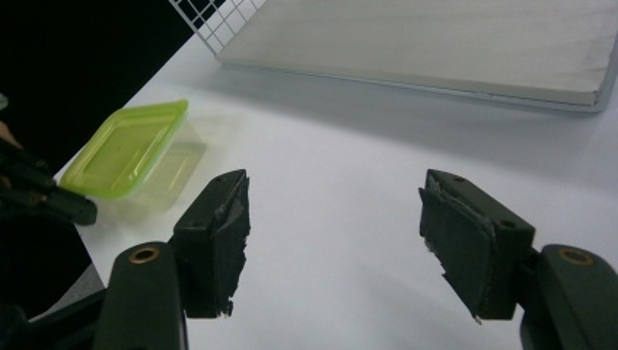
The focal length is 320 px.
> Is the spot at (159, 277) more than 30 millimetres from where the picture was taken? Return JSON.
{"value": true}
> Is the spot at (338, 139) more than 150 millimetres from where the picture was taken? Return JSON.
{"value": true}
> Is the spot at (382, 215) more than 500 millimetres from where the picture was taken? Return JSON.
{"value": false}
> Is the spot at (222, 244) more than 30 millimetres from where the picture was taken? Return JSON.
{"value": true}
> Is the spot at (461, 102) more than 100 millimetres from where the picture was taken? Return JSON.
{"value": true}
